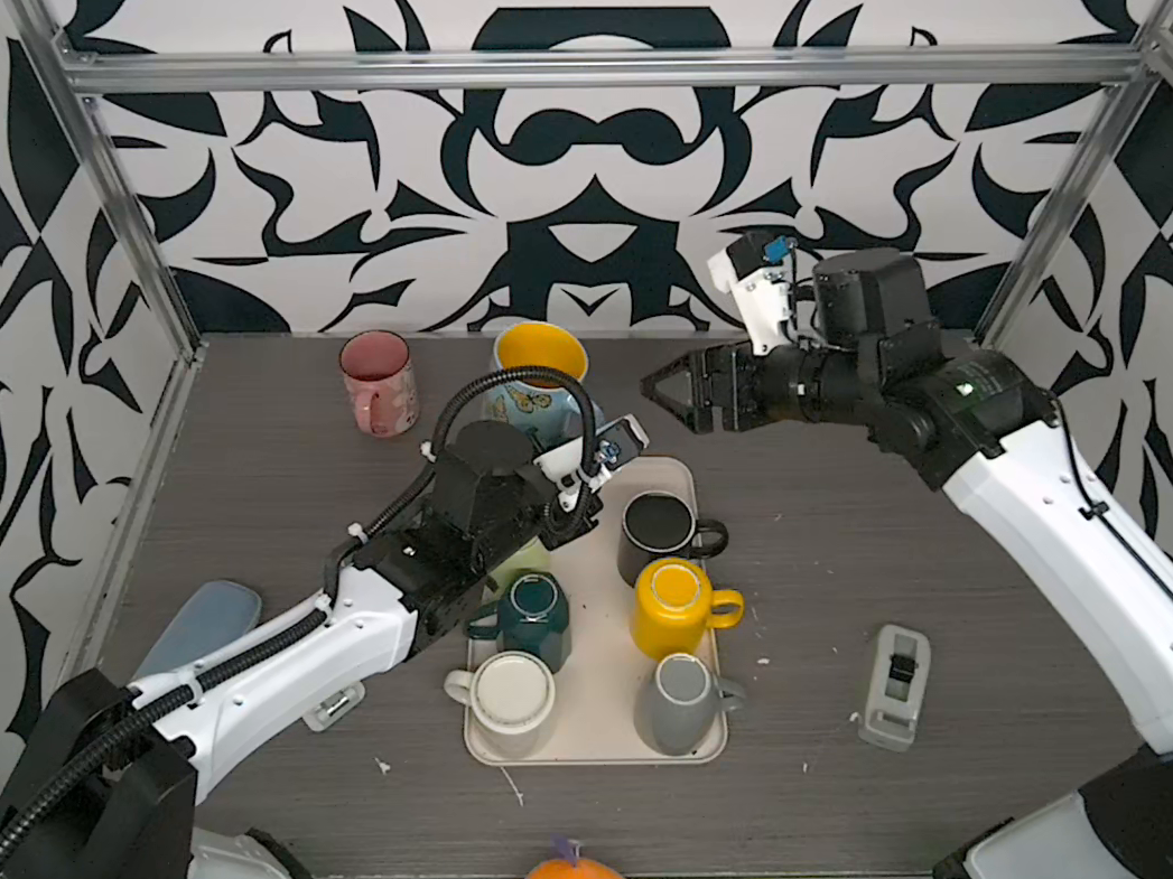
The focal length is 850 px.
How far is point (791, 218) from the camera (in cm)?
113.6
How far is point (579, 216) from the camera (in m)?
1.108
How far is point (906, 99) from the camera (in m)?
1.007
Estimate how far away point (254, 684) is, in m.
0.485
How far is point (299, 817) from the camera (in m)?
0.856
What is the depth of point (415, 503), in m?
0.642
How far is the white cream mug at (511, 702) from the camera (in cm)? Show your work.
Edges: (471, 728), (551, 675)
Physical size ≈ 8.9 cm
Size in pixels = √((551 - 471)² + (728 - 675)²) = 96 px
Distance from the camera = focal length × physical size / size in pixels = 850 × 8.9 / 96 = 78.8 cm
